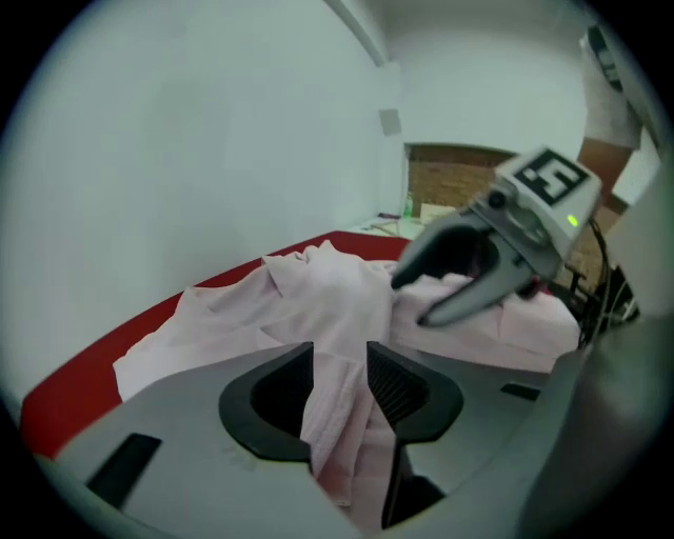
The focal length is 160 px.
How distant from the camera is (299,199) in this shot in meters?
0.536

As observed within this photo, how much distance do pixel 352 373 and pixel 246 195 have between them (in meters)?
0.460

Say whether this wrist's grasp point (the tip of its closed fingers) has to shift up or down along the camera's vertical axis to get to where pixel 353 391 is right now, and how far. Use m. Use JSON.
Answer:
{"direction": "down", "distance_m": 0.052}

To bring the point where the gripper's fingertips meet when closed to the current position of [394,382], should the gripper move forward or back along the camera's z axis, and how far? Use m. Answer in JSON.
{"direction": "back", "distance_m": 0.046}

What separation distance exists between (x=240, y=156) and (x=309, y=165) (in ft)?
0.882

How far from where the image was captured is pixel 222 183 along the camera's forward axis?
30.9cm

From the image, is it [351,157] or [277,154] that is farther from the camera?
[351,157]

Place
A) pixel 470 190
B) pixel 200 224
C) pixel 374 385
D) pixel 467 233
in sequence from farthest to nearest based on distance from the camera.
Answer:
1. pixel 470 190
2. pixel 200 224
3. pixel 467 233
4. pixel 374 385

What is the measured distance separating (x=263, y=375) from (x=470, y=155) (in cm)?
173.0

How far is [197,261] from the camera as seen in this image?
0.297 m

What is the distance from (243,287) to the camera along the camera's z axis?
0.256 m

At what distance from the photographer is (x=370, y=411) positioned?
0.106 m

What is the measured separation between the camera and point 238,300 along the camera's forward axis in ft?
0.782

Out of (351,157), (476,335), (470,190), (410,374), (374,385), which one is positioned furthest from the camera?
(470,190)

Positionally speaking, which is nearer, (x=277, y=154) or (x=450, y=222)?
(x=450, y=222)

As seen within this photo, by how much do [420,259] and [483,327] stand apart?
16.7cm

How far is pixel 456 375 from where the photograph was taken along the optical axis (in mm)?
47

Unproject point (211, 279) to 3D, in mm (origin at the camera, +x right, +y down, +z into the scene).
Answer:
(-316, 33, 326)

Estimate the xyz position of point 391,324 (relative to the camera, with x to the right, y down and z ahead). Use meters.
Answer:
(0.066, 0.076, 0.194)

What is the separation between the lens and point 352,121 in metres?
0.686

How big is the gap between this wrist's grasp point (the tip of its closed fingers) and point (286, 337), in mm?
77

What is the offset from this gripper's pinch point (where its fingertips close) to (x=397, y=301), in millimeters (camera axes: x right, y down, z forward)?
(81, 1, 125)

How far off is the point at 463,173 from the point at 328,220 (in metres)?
1.292

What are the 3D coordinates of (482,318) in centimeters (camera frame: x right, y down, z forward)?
(21.9, 8.1, 19.0)

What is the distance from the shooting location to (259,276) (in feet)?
0.909

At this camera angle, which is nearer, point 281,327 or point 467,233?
point 467,233

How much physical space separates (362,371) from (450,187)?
1579 mm
